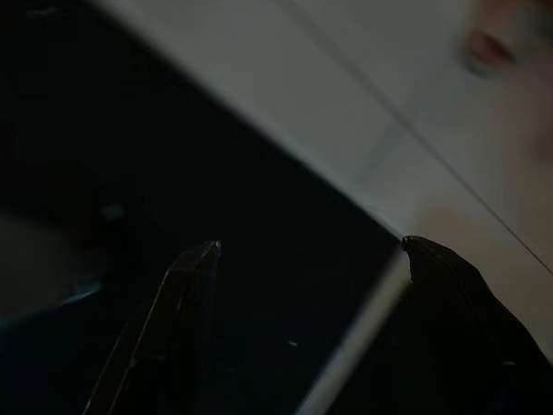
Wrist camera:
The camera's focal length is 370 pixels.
What's the distance to the spot at pixel (x=443, y=278) from the camera position?
1: 8.3 cm
2: 12.5 cm
3: 5.5 cm
Answer:
1: 8.3 cm
Give me the range from the camera to the spot at pixel (x=163, y=286).
1: 4.0 cm
2: 8.0 cm
3: 2.0 cm
Answer:
2: 8.0 cm
Please compute the straight-line distance between the spot at pixel (x=396, y=117) and the spot at pixel (x=443, y=278).
1: 19.9 cm
2: 36.4 cm
Answer:
2: 36.4 cm
please estimate depth for the spot at pixel (x=257, y=125)
1: 39.0 cm
2: 21.9 cm
3: 69.3 cm
Answer:
1: 39.0 cm
The spot at pixel (x=396, y=117) is how far from the camera?
1: 80.3 cm
2: 21.2 cm
3: 41.3 cm
Answer:
3: 41.3 cm
What distance separates the spot at pixel (x=352, y=70) from the camera?
1: 39.7 cm
2: 66.6 cm
3: 23.7 cm
4: 111.6 cm
Answer:
1: 39.7 cm
farther from camera: the spot at pixel (x=408, y=136) than the spot at pixel (x=435, y=267)?
1: Yes
2: No
Answer:
1: Yes
